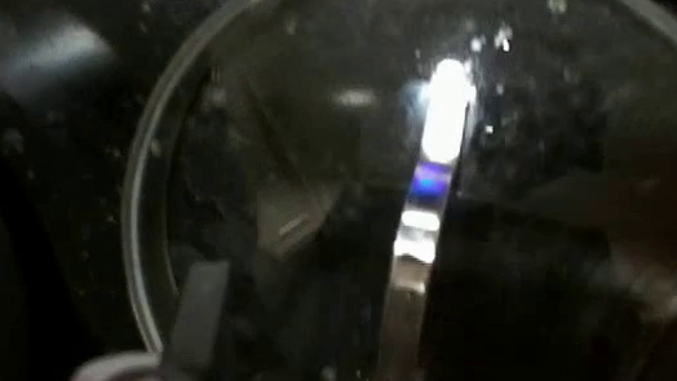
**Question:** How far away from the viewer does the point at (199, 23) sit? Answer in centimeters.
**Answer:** 34.2

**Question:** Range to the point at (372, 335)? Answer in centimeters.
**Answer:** 36.4

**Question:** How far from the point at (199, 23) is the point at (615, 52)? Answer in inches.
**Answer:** 5.7

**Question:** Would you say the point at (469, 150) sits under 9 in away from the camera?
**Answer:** no

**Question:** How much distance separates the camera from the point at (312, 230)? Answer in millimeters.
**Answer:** 356

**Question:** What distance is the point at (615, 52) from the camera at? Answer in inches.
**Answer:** 12.5

